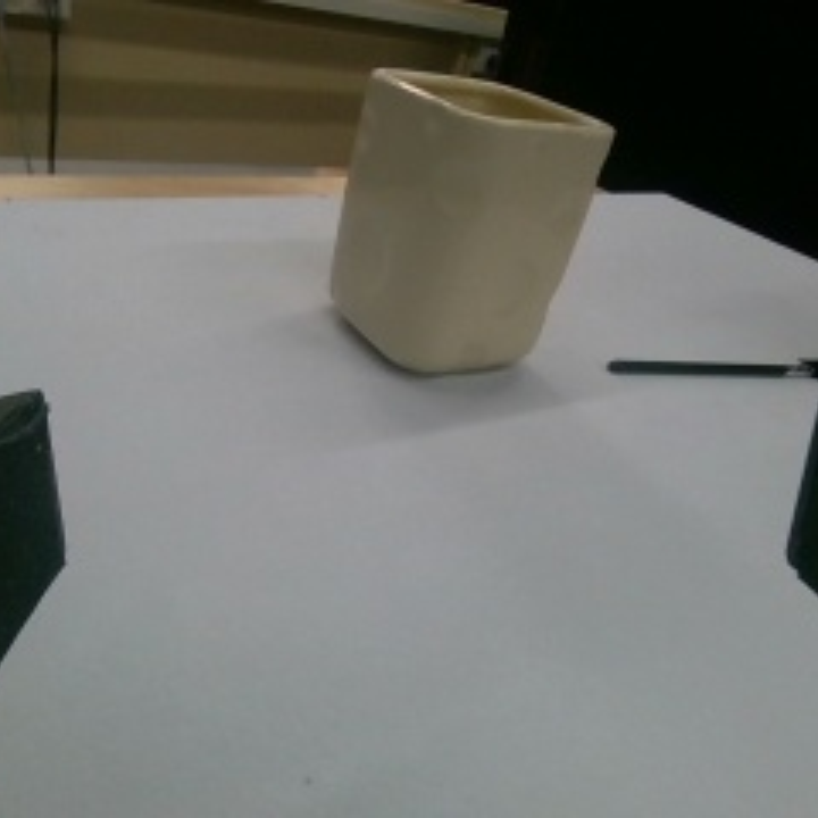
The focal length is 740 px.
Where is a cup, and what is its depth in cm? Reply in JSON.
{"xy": [482, 158], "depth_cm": 26.2}
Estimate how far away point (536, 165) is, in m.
0.271
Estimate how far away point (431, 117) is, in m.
0.267
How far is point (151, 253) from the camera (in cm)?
37.5
